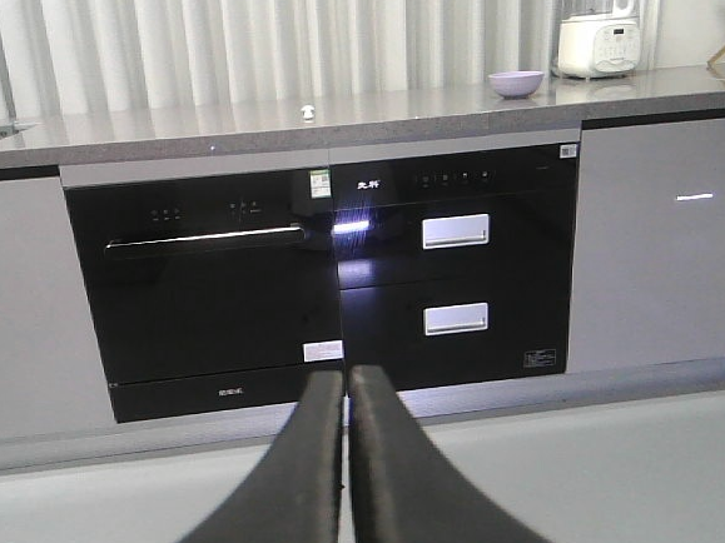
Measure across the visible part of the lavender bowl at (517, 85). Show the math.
True size ≈ 11.2 cm
Opposite edges: (491, 85), (539, 85)
Apparent size = 539 - 491 = 48 px
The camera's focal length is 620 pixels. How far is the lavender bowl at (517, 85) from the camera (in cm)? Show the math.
Depth = focal length * true size / apparent size = 620 * 11.2 / 48 = 144.7 cm
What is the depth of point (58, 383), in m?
1.519
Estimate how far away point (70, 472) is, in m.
1.583
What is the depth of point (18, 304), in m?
1.433
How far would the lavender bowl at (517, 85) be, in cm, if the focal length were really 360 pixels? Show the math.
Depth = focal length * true size / apparent size = 360 * 11.2 / 48 = 84.0 cm
